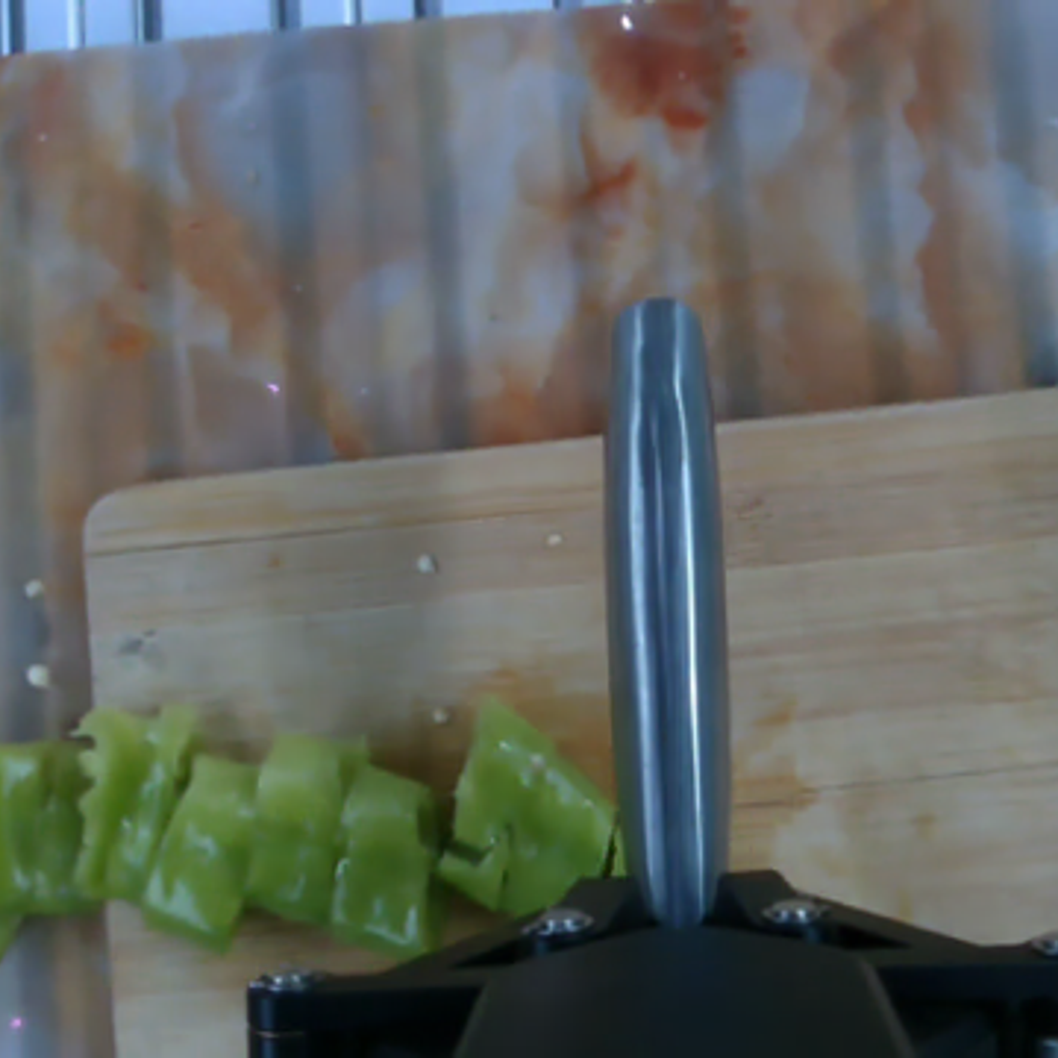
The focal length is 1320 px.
**Question:** On a centred gripper, which side is a bumper pad against the green chili pepper at <198, 877> least needed, right or left?
**Answer:** right

**Question:** If the rule is 'grab the green chili pepper at <198, 877> unless it is closer to the camera than the handle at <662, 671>', should the green chili pepper at <198, 877> be grabbed?
**Answer:** yes

**Question:** If the green chili pepper at <198, 877> swapped spots with whatever lies at the centre of the frame, would the green chili pepper at <198, 877> head right or left?
**Answer:** right

